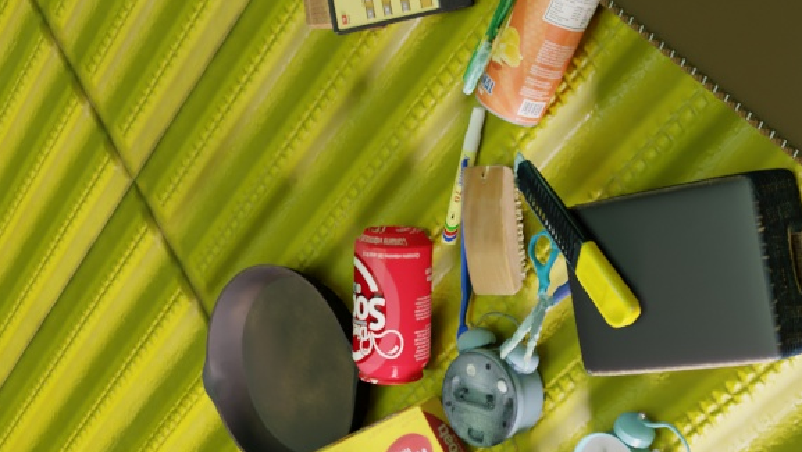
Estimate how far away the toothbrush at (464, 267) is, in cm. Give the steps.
Edge pixels: (468, 167), (463, 352)
True size across the line of sight ≈ 17.2 cm
Apparent size = sqrt((468 - 463)^2 + (352 - 167)^2) = 185 px
Focal length ≈ 1280 px
Depth = focal length * true size / apparent size = 1280 * 17.2 / 185 = 119.0 cm
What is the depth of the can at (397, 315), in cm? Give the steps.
Edge pixels: (393, 226), (390, 385)
True size across the line of sight ≈ 15.2 cm
Apparent size = sqrt((393 - 390)^2 + (385 - 226)^2) = 159 px
Depth = focal length * true size / apparent size = 1280 * 15.2 / 159 = 122.4 cm
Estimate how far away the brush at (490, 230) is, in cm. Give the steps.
Edge pixels: (487, 164), (498, 296)
True size across the line of sight ≈ 11.9 cm
Apparent size = sqrt((498 - 487)^2 + (296 - 164)^2) = 132 px
Depth = focal length * true size / apparent size = 1280 * 11.9 / 132 = 115.4 cm
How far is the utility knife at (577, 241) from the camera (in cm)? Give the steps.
Edge pixels: (515, 160), (631, 325)
True size across the line of sight ≈ 16.2 cm
Apparent size = sqrt((631 - 515)^2 + (325 - 160)^2) = 202 px
Depth = focal length * true size / apparent size = 1280 * 16.2 / 202 = 102.7 cm
